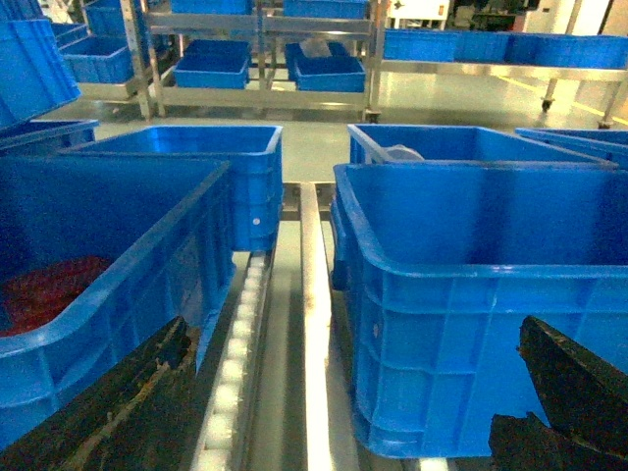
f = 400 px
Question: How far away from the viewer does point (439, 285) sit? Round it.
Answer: 24 cm.

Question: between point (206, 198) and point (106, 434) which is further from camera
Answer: Point (206, 198).

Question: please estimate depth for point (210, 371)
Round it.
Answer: 44 cm.

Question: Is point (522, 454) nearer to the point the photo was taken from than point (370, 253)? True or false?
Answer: True.

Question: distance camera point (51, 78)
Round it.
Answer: 81 cm.

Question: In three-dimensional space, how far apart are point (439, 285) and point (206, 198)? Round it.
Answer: 28 cm.

